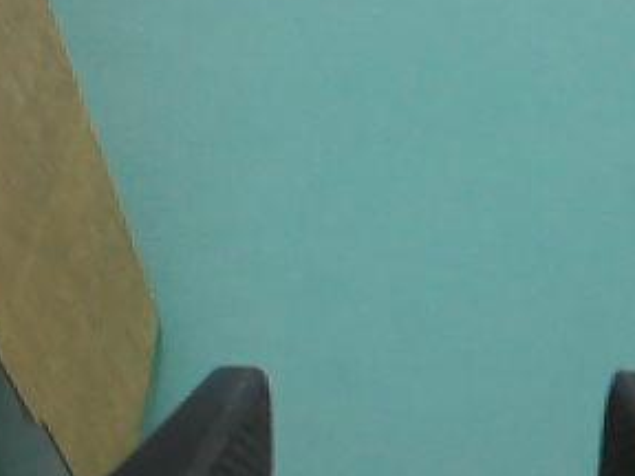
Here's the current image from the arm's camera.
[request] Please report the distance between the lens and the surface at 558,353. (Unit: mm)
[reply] 407
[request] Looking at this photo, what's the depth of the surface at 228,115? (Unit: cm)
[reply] 45.6
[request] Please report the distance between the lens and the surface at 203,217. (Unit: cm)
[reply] 43.6
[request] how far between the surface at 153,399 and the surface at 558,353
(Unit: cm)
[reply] 15.0
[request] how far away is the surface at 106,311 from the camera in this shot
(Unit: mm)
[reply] 356
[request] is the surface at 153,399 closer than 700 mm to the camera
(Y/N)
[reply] Y.
